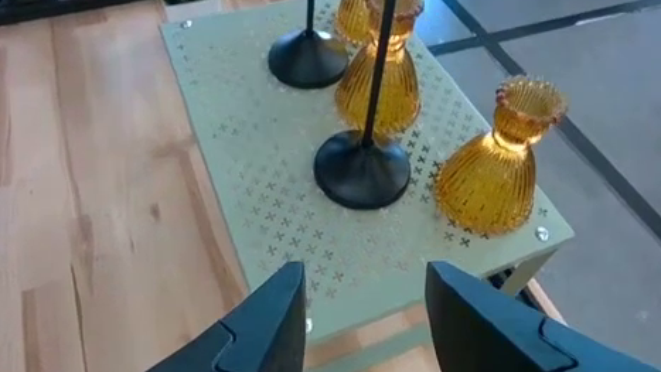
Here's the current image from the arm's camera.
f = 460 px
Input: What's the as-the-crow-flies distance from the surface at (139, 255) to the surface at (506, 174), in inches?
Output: 13.1
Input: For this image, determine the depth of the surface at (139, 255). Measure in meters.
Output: 0.435
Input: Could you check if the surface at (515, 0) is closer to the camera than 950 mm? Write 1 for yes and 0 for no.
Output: 0
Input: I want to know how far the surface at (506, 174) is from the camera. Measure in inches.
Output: 11.3
